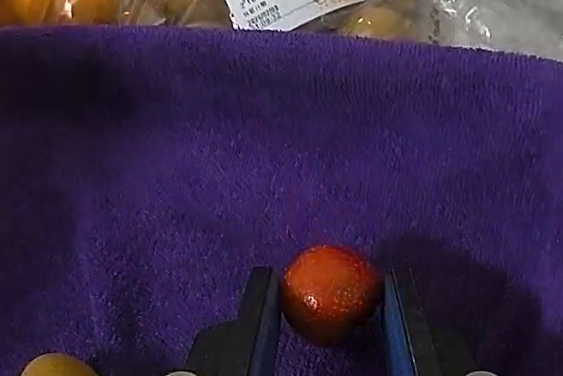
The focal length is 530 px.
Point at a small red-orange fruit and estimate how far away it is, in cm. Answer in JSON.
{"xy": [329, 292], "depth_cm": 10.9}
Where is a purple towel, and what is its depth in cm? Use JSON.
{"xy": [193, 150], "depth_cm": 16.1}
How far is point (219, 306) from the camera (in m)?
0.136
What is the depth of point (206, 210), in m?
0.153
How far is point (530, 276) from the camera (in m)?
0.117
